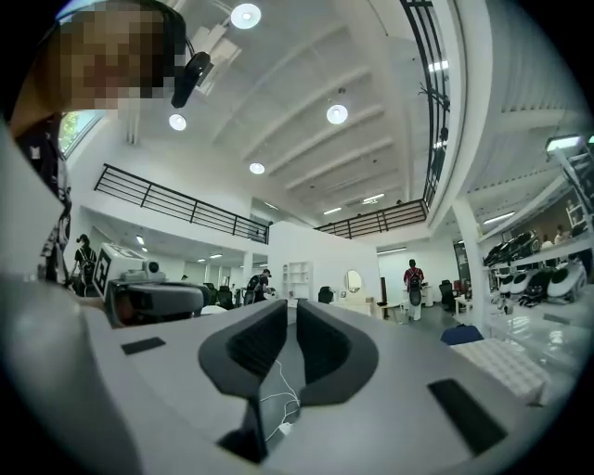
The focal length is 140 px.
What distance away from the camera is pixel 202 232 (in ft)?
12.018

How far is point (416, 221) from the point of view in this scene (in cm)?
397.1

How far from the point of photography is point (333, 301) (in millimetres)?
3474

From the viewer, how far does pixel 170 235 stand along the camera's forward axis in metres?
2.998

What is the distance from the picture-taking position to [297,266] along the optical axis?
445.6cm

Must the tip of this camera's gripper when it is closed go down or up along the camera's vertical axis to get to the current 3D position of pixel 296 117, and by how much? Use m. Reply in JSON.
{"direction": "up", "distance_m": 4.087}

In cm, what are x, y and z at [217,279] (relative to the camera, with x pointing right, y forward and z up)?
(-544.4, 882.6, -338.4)

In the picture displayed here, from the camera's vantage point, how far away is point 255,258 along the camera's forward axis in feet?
20.069

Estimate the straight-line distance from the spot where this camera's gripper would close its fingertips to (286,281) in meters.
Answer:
4.813

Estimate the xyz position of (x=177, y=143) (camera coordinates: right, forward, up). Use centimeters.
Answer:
(-419.7, 358.9, 319.1)

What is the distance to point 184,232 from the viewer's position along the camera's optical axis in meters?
3.210

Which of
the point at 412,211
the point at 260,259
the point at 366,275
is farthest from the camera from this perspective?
the point at 260,259

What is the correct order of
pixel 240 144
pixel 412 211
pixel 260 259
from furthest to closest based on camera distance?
pixel 260 259, pixel 240 144, pixel 412 211

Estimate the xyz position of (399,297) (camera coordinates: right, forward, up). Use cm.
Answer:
(400.9, 428.3, -250.2)

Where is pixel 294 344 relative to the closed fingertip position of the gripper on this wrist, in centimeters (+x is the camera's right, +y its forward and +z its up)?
(0.8, 228.1, -225.6)

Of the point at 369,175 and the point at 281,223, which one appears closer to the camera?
the point at 281,223

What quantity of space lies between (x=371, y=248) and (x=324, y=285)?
1.680 metres

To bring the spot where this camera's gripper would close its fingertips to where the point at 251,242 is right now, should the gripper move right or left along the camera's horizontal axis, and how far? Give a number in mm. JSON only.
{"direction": "left", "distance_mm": 1609}

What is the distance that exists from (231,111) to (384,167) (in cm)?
690.4

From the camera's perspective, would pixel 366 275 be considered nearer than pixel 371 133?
Yes

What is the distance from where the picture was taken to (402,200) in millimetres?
7278

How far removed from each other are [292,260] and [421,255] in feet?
16.158

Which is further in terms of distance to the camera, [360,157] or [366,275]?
[360,157]

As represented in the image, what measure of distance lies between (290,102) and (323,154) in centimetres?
262.5

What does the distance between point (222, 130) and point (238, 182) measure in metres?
2.152

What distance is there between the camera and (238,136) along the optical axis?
15.165ft

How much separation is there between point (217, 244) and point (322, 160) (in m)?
5.549
